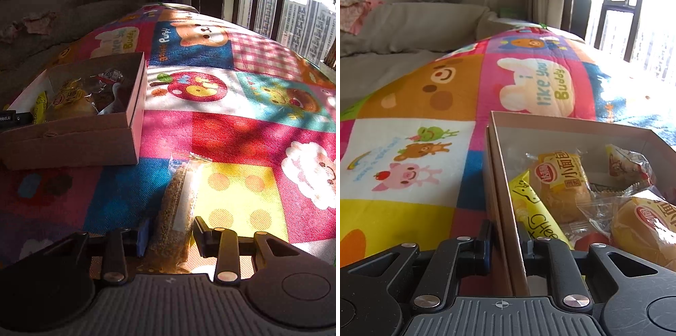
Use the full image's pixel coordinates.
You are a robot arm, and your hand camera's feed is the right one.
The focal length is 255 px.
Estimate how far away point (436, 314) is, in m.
0.054
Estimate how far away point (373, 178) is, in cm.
24.8
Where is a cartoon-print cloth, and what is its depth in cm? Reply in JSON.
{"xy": [382, 163], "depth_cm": 27.7}
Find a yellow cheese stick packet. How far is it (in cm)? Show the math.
Position in the image: (534, 214)
Edges: (522, 224), (547, 210)
Span in pixels = √((547 − 522)² + (224 − 210)²) = 29 px
Physical span ≈ 2.0 cm
Depth = focal length × physical span ÷ span in pixels = 255 × 2.0 ÷ 29 = 17.6 cm
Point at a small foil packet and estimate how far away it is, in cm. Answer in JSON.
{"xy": [625, 163], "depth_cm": 21.6}
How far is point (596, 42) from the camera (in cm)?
317.9
